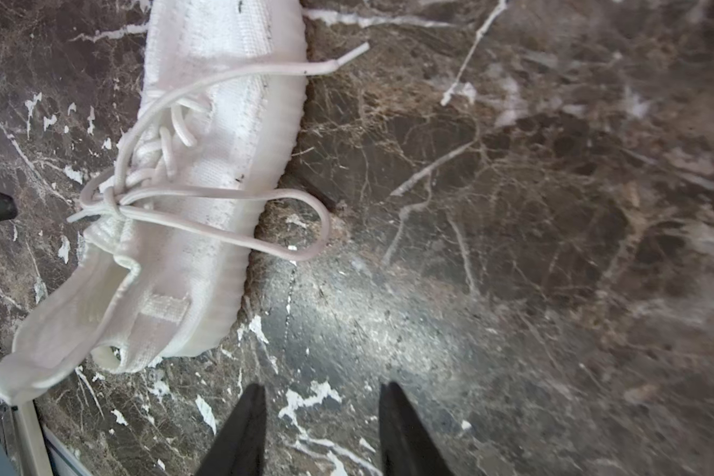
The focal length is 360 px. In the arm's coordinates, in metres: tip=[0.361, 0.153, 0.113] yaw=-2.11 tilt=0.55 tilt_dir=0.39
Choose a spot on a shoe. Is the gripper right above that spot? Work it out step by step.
Shoe: at (219, 40)
Going straight down, the gripper lands at: (407, 274)
Offset right in the image ~ -0.089 m
Offset up in the image ~ 0.110 m
Image right, in the arm's axes = (cos(yaw), sin(yaw)) = (cos(-2.11), sin(-2.11)) = (-0.513, -0.858)
Image up, in the arm's axes = (-sin(yaw), cos(yaw)) = (0.858, -0.513)
Move = offset right * image right + offset up * image up = -0.089 * (-0.513, -0.858) + 0.110 * (0.858, -0.513) = (0.140, 0.020) m
Target = tip + move = (0.361, 0.153) + (0.140, 0.020) = (0.501, 0.173) m
Length of the move = sqrt(0.140**2 + 0.020**2) = 0.141 m
Lined up (within 0.02 m)? 0.141 >= 0.02, so no
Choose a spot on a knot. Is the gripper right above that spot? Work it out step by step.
Knot: at (111, 203)
Going straight down, the gripper lands at: (407, 274)
Offset right in the image ~ -0.128 m
Offset up in the image ~ 0.037 m
Image right, in the arm's axes = (cos(yaw), sin(yaw)) = (cos(-2.11), sin(-2.11)) = (-0.513, -0.858)
Image up, in the arm's axes = (-sin(yaw), cos(yaw)) = (0.858, -0.513)
Move = offset right * image right + offset up * image up = -0.128 * (-0.513, -0.858) + 0.037 * (0.858, -0.513) = (0.097, 0.091) m
Target = tip + move = (0.361, 0.153) + (0.097, 0.091) = (0.458, 0.244) m
Length of the move = sqrt(0.097**2 + 0.091**2) = 0.133 m
Lined up (within 0.02 m)? 0.133 >= 0.02, so no
